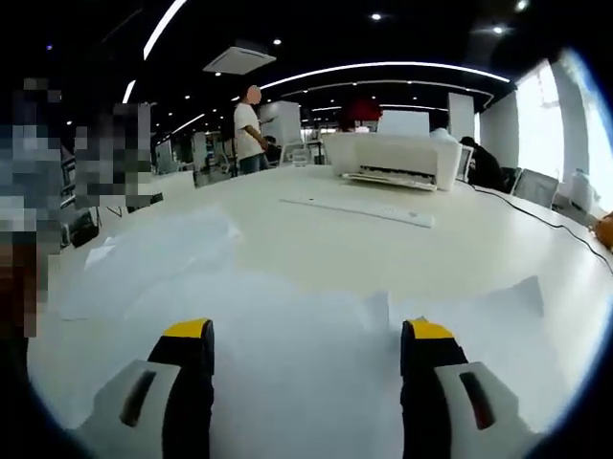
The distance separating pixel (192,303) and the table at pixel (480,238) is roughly 0.357 meters.
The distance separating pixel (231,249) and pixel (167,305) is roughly 0.107 meters.
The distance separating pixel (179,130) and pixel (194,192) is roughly 5.539 meters.
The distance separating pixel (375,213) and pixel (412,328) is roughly 0.245 meters.
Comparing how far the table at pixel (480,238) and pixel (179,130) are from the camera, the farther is pixel (179,130).
